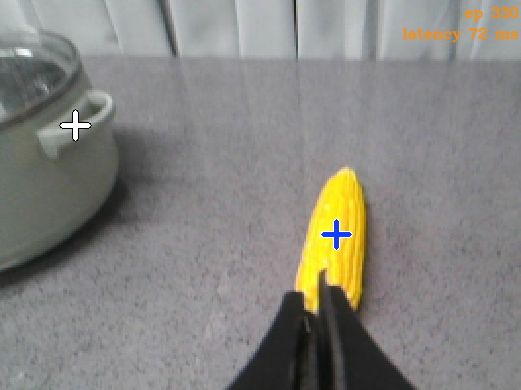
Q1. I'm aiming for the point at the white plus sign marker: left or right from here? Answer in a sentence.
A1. It's left for the point at the white plus sign marker.

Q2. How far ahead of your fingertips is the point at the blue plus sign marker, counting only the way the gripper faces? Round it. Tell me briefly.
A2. Around 25 cm to go.

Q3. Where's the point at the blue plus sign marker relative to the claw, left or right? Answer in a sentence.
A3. I'm going with right.

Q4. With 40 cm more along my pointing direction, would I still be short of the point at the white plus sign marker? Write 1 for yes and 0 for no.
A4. 0

